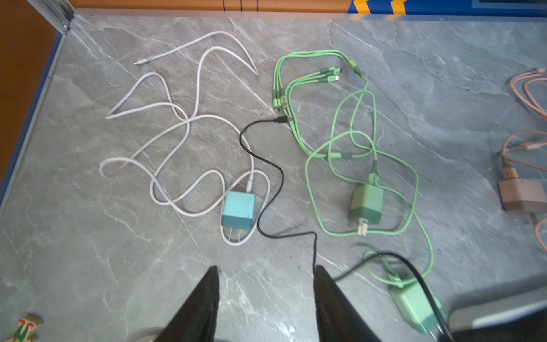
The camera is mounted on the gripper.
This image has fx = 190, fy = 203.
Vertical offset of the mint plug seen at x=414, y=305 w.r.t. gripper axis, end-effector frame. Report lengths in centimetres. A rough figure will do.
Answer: 16 centimeters down
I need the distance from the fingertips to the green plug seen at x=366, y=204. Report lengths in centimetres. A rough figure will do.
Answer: approximately 20 centimeters
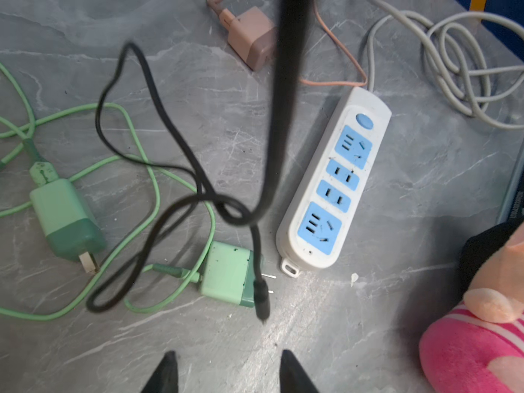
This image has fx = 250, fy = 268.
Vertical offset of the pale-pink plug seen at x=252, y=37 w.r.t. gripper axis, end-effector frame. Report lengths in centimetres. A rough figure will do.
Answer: 13 centimeters up
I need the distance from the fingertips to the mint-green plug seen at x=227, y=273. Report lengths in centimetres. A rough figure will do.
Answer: approximately 10 centimeters
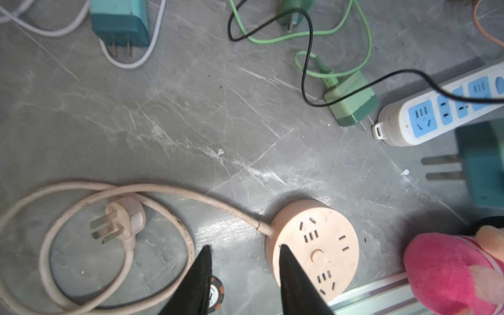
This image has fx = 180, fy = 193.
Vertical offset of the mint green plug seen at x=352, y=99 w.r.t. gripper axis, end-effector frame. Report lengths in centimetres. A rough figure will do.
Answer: 5 centimeters up
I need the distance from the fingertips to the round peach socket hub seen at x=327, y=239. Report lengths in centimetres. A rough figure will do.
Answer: approximately 13 centimeters
